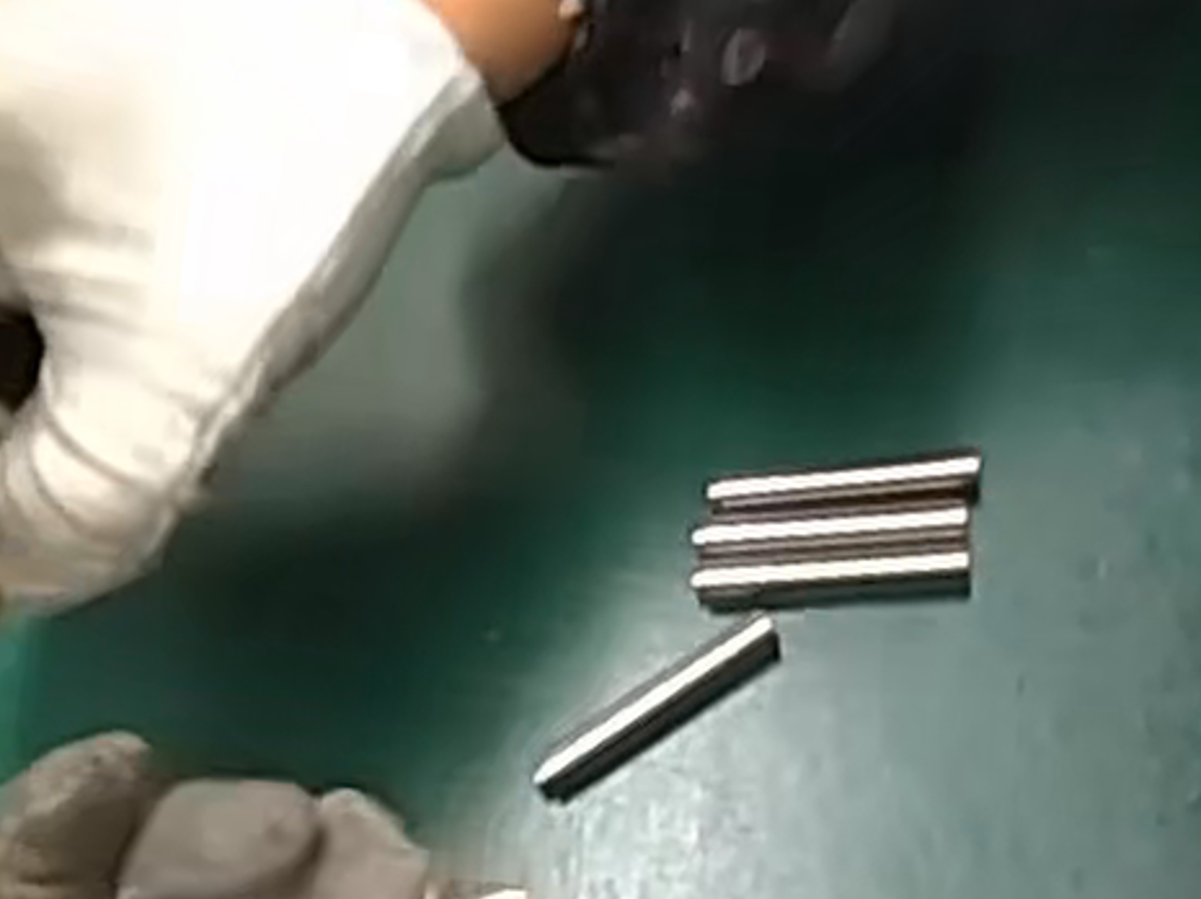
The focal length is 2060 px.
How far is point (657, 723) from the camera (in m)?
0.353
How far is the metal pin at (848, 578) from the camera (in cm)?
36.5
